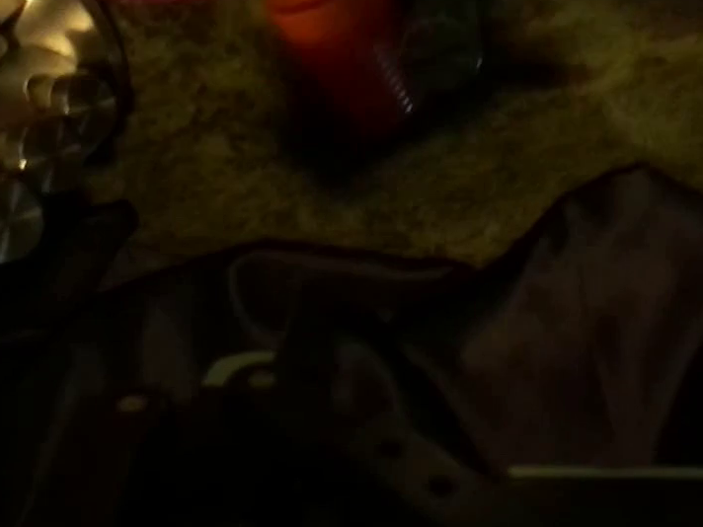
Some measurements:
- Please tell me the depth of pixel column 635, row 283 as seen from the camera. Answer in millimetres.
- 589 mm
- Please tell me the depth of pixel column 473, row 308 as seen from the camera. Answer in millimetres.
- 613 mm
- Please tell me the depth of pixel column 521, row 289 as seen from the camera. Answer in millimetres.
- 603 mm
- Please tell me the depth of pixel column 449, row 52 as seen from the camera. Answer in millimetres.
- 431 mm
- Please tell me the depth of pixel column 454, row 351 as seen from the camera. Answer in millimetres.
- 617 mm
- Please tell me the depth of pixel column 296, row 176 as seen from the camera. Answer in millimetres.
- 575 mm
